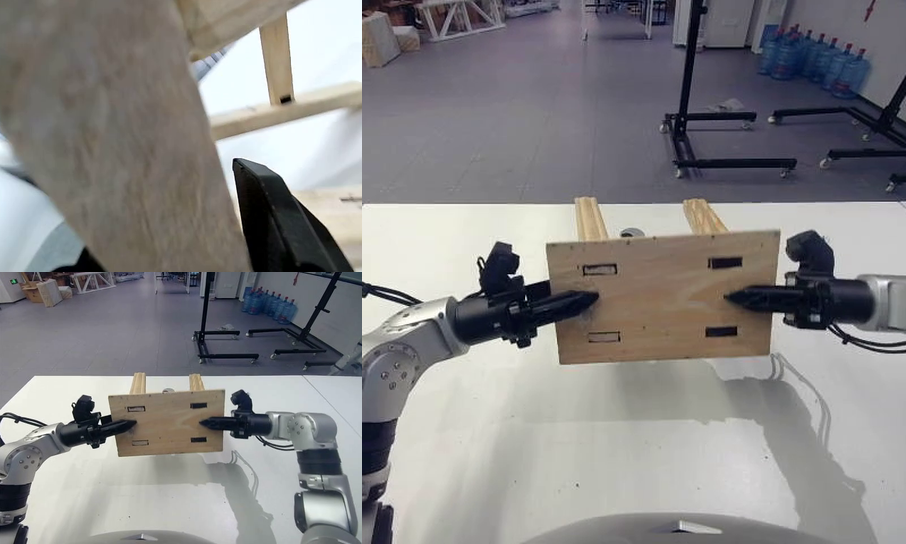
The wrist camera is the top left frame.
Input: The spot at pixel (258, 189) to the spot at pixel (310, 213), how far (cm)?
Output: About 1.7 centimeters
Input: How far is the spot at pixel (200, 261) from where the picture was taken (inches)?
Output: About 2.3 inches
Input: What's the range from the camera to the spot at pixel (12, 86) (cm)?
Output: About 7.1 centimeters
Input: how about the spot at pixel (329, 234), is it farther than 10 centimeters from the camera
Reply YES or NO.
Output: NO
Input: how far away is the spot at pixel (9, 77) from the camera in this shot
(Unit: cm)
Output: About 7.2 centimeters
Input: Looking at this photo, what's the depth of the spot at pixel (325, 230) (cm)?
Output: About 5.9 centimeters
